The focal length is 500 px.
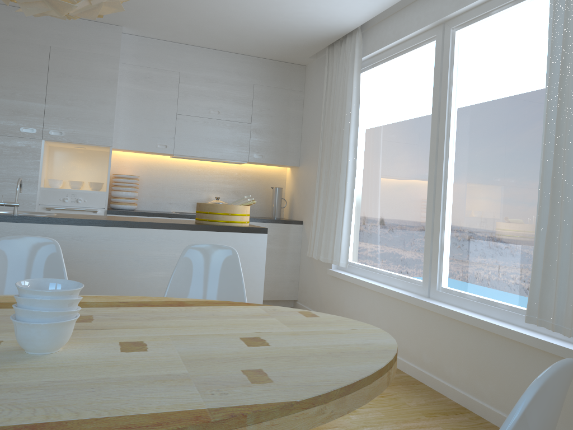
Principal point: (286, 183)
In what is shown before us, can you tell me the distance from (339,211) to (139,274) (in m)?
1.95

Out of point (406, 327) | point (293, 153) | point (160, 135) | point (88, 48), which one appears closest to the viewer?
point (406, 327)

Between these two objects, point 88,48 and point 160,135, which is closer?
point 88,48

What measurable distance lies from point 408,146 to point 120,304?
8.78 ft

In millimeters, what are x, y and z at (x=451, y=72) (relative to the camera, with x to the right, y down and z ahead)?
(1127, -760, 3387)

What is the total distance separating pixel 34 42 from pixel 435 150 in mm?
3594

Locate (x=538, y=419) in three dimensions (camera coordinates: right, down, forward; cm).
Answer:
(36, 34, 70)

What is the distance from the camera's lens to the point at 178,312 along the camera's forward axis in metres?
1.67

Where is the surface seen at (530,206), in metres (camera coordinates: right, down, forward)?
(1.33, 0.12, 2.71)

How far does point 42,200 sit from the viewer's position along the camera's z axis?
4464 millimetres

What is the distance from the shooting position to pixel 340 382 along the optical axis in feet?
3.64

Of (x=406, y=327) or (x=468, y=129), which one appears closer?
(x=468, y=129)

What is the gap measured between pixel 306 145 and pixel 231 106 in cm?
91

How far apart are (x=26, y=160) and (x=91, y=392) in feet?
13.1

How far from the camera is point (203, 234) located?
3.16 metres

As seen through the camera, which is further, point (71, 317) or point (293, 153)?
point (293, 153)

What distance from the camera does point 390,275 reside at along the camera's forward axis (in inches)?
152

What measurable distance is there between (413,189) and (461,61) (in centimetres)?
97

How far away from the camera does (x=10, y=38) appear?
4375 mm

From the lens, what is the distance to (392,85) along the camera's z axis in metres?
4.09

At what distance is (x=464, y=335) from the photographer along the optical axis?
2968 mm

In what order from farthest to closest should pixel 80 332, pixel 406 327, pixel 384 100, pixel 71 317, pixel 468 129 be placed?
pixel 384 100, pixel 406 327, pixel 468 129, pixel 80 332, pixel 71 317

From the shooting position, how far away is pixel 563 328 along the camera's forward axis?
7.28 feet
